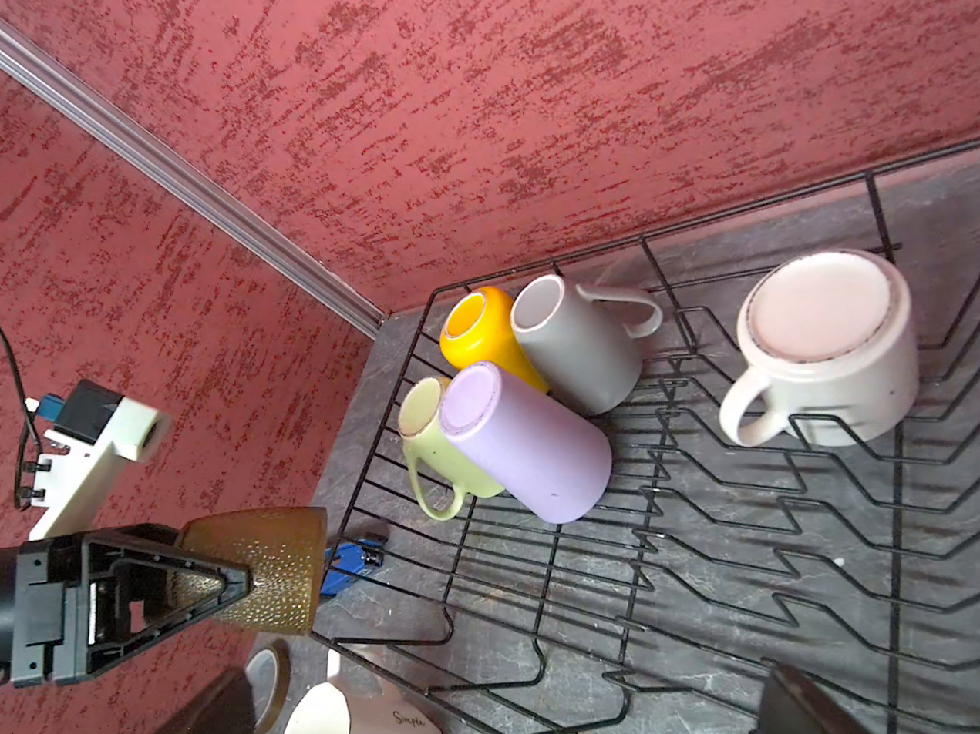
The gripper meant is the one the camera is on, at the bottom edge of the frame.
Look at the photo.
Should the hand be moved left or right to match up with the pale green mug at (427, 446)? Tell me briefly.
Confirmed: left.

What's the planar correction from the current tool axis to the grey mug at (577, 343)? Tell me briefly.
You'd move 6.5 centimetres to the right and 5.4 centimetres down.

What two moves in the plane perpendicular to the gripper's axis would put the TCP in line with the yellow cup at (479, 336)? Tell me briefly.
Move 1.2 centimetres to the left and 6.8 centimetres down.

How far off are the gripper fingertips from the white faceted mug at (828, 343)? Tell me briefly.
26.0 centimetres away.

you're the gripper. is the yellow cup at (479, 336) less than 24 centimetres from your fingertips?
no

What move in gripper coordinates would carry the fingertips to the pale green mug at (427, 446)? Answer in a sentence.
It's 5.5 centimetres to the left, 14.1 centimetres down and 31.6 centimetres forward.

